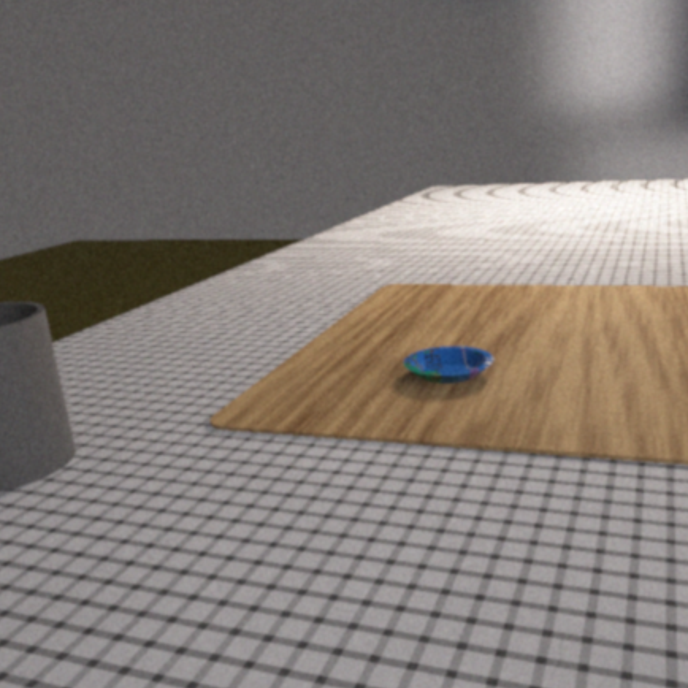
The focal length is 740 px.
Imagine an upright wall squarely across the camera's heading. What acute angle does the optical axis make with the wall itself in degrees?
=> 73 degrees.
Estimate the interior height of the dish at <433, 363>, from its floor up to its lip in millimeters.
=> 7 millimeters.
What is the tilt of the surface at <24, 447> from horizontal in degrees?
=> 90 degrees.
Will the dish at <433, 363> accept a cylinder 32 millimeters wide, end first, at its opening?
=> Yes.
